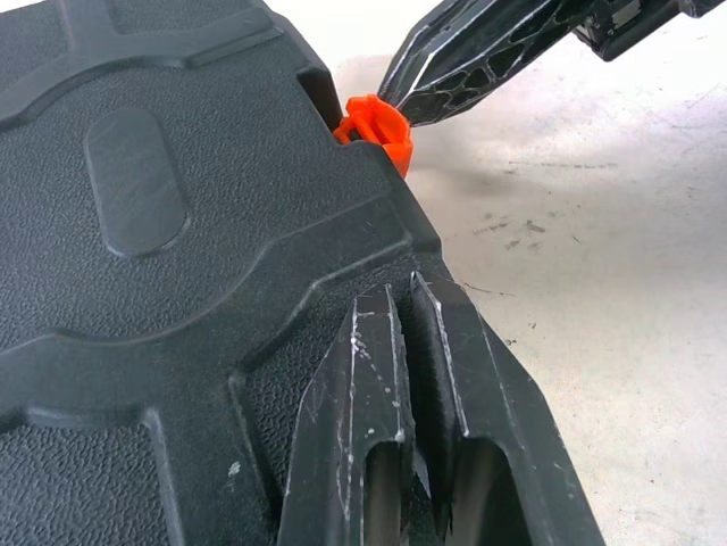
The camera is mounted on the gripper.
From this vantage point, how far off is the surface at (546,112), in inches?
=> 7.8in
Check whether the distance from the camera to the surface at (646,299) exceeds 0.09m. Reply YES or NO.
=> YES
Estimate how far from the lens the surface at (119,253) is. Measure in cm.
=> 10.6cm
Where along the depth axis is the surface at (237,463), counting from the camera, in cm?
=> 7.9cm
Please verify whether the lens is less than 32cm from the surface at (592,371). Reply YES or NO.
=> YES
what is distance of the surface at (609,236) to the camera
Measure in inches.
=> 6.5in
